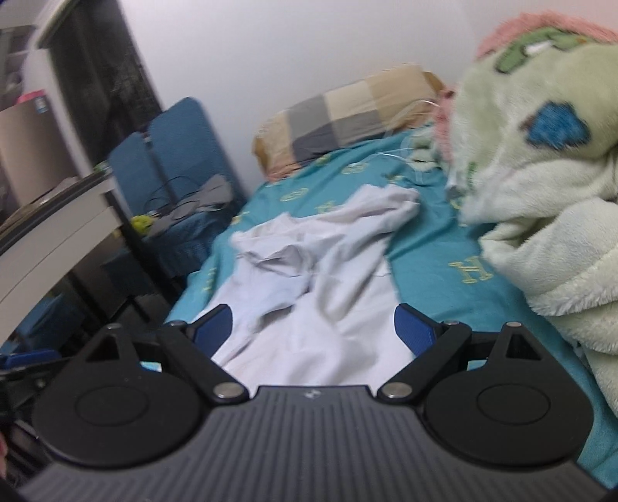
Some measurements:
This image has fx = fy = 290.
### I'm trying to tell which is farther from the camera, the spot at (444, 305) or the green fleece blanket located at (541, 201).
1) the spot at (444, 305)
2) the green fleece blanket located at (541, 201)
1

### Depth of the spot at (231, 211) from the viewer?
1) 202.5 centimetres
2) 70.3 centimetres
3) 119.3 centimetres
3

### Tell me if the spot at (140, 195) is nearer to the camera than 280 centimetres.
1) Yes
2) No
1

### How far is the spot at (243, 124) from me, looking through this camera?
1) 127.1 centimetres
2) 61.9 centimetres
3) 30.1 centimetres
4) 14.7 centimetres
1

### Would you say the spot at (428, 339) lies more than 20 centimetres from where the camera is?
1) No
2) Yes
1

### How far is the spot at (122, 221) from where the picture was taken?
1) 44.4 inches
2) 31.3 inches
2

